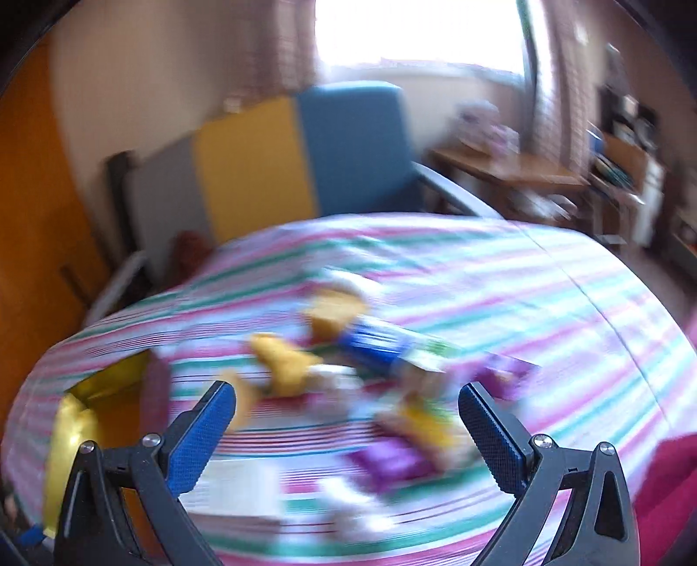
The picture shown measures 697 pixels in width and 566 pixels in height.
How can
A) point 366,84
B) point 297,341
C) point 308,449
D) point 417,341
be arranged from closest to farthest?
point 308,449 → point 417,341 → point 297,341 → point 366,84

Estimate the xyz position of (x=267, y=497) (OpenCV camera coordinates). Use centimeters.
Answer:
(-5.9, 14.4, 15.5)

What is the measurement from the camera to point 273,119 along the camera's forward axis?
74.0 cm

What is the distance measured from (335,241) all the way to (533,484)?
16.64 inches

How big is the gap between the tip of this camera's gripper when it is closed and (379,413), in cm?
14.0

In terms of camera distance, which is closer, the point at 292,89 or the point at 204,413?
the point at 204,413

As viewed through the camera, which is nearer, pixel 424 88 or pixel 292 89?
pixel 292 89

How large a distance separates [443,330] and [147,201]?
3.762 feet

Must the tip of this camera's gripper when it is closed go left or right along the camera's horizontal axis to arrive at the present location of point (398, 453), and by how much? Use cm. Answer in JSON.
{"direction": "right", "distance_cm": 4.1}

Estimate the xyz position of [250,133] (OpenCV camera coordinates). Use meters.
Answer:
(-0.334, -0.595, 0.752)

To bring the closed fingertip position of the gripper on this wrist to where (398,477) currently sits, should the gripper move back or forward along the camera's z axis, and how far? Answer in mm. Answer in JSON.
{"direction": "forward", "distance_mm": 46}

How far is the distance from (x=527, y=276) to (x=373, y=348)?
292 millimetres

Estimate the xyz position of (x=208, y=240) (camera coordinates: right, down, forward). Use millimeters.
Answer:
(-523, -243, 903)

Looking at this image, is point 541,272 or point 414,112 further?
point 414,112

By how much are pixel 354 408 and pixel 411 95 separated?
1.29 m

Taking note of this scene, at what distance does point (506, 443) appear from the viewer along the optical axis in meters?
0.06

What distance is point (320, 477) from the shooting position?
210 millimetres

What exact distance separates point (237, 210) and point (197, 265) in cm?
24.5

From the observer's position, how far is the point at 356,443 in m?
0.23

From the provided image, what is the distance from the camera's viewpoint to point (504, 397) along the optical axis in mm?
220

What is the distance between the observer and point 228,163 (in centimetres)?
78.6

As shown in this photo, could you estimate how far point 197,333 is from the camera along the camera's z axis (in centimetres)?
38.4

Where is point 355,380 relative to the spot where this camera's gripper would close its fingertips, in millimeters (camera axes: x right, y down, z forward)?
(8, 48, 160)

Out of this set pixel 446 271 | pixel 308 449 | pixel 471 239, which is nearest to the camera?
pixel 308 449

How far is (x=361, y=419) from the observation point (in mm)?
252

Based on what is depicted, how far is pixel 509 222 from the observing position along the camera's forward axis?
482mm

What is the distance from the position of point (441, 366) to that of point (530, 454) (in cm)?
18.1
